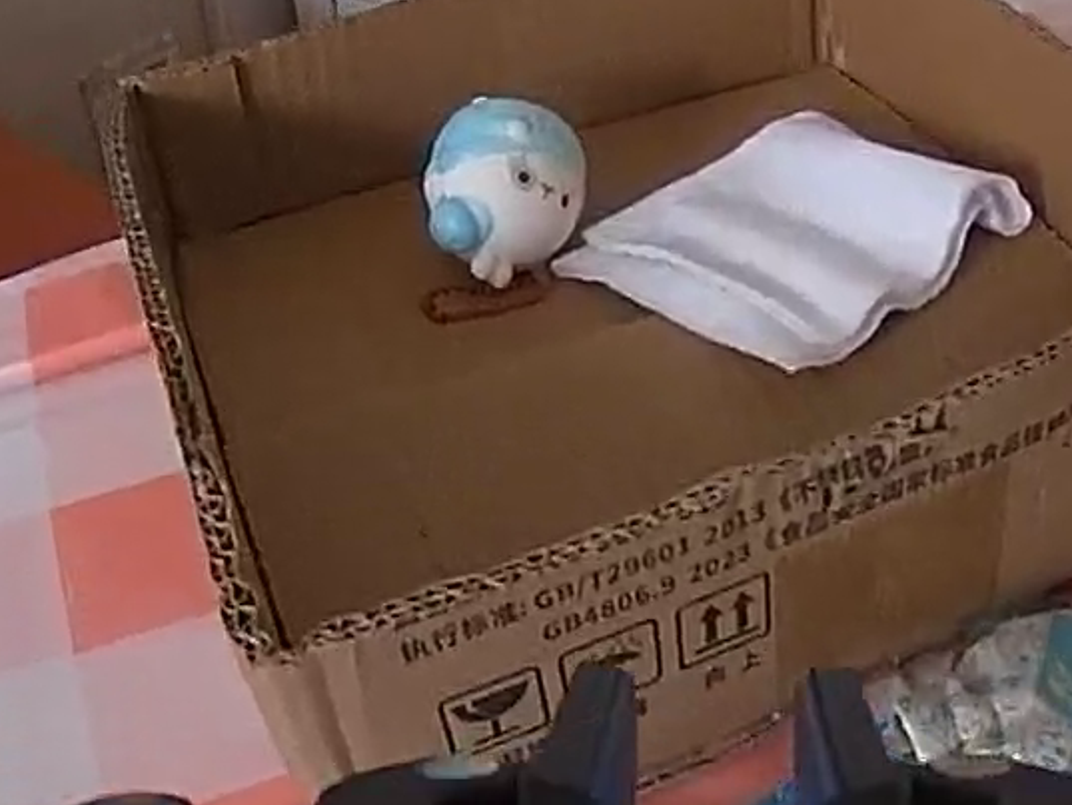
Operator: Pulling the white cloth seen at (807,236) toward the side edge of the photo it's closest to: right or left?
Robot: Right
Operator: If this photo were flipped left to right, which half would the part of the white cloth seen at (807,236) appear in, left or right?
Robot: Left
